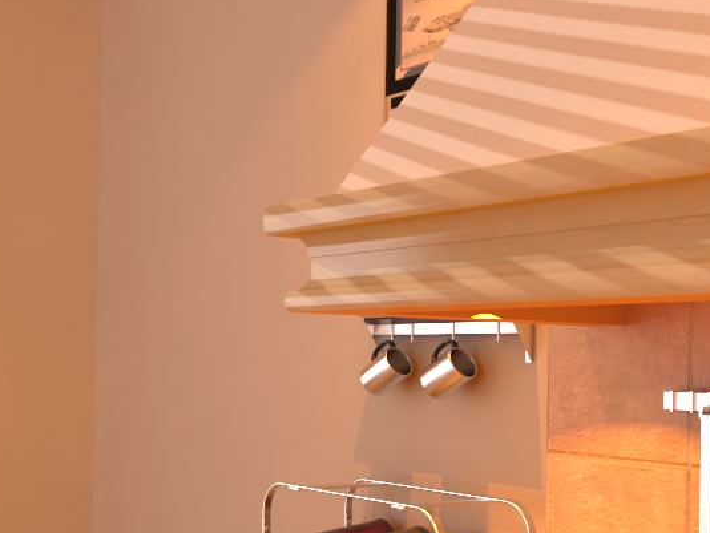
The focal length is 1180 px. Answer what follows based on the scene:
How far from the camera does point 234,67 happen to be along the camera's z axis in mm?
2916

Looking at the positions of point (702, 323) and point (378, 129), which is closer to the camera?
point (702, 323)

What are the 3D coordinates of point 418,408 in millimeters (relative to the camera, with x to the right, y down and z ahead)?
(122, 276, 2291)

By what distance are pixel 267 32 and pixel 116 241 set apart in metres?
0.90

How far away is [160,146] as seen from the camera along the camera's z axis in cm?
320

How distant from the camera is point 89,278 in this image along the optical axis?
11.4 feet

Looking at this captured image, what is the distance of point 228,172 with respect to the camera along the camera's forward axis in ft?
9.55

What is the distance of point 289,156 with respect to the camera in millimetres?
2701

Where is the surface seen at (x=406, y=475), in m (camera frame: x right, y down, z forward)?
(0.10, 0.41, 2.31)

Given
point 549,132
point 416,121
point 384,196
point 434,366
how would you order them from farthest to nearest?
point 434,366 → point 416,121 → point 384,196 → point 549,132

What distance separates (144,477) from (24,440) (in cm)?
40

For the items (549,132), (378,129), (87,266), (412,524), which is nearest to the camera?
(549,132)

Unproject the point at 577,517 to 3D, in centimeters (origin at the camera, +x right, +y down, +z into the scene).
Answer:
(33, 37, 176)

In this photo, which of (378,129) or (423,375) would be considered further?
(378,129)

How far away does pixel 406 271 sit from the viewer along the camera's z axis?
1.31m

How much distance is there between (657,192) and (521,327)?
3.35 ft

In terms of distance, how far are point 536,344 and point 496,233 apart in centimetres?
89

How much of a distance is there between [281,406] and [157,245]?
74cm

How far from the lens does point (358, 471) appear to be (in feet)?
7.95

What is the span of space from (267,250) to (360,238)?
4.56ft

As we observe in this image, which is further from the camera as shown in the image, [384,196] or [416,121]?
[416,121]

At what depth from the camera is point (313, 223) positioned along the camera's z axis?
4.56 ft

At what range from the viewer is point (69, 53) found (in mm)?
3470
